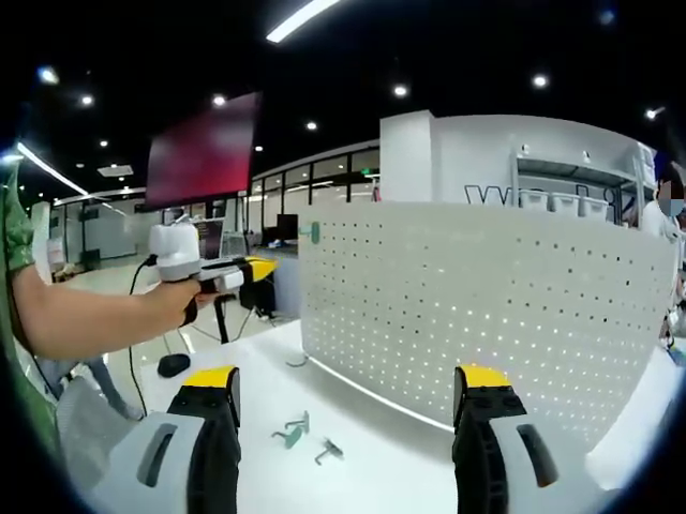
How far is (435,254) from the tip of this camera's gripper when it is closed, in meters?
0.210

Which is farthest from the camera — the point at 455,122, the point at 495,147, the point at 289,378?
the point at 455,122

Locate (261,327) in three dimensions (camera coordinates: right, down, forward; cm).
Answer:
(-94.1, 68.4, 229.7)

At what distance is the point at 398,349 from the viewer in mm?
352

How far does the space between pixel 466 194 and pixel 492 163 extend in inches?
20.41

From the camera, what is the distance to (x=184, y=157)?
23.18 inches

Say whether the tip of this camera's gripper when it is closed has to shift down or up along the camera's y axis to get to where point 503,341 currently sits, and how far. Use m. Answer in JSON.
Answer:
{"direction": "down", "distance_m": 0.046}

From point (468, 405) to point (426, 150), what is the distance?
9.094 feet

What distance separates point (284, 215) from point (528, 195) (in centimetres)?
285.3

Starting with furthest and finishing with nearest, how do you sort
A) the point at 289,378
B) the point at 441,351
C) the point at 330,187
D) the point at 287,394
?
1. the point at 330,187
2. the point at 289,378
3. the point at 287,394
4. the point at 441,351

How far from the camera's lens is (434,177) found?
2.378 metres

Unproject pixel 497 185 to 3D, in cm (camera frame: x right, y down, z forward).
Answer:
(170.8, -89.7, 203.3)

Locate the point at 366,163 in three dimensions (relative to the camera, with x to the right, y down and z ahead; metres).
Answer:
(0.338, -1.787, 3.688)

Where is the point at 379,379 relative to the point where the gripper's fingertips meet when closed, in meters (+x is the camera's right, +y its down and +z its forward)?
(0.051, 0.162, 0.259)

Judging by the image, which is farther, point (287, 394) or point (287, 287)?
point (287, 287)

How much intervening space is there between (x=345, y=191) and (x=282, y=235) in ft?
5.621

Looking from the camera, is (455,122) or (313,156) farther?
(313,156)

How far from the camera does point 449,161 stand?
7.769 ft

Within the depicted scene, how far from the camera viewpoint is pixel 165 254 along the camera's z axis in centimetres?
22.2

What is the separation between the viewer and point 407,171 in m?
2.488

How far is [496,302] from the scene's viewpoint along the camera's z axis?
0.240m

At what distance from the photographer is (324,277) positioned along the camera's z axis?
453mm

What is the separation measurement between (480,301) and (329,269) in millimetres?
279

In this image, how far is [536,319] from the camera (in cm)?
20.2

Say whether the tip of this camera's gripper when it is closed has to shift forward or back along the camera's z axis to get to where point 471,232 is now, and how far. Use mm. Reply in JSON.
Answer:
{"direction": "forward", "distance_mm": 127}

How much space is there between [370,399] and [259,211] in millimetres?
5738

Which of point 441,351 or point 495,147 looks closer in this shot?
point 441,351
